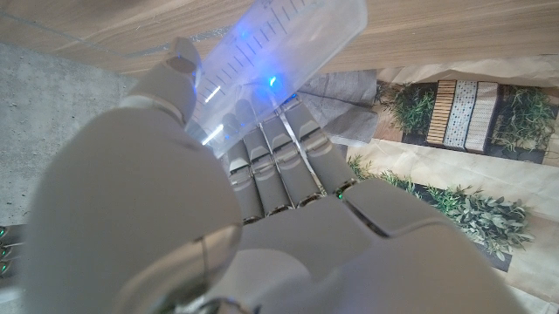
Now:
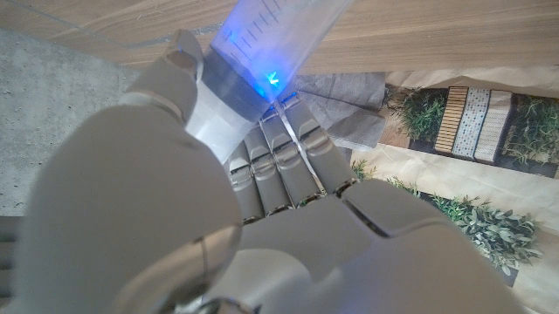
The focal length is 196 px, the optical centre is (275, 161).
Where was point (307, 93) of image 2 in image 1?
[303, 93]
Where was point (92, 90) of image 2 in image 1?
[94, 99]
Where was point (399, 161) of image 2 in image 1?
[393, 155]
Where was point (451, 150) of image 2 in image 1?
[442, 142]
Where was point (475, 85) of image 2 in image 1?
[463, 77]
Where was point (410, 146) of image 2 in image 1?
[402, 140]
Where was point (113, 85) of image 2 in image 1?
[114, 93]
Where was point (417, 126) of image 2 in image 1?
[408, 120]
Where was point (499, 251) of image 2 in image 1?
[492, 238]
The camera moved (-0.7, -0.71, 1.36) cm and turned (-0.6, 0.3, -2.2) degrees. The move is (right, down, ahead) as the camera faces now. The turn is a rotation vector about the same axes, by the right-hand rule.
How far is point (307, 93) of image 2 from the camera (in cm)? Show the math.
In image 1: (303, 93)
Lens distortion: small, but non-square pixels can throw off triangulation
Depth by eye ≈ 53.1 cm
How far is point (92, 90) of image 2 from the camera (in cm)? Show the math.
In image 1: (94, 99)
Lens distortion: small
Without the rotation = (94, 99) rotated by (0.6, -0.3, 2.2) degrees = (94, 89)
Disparity in x = 94 - 92 = 2 px, too small to triangulate
Depth by eye ≈ 62.1 cm
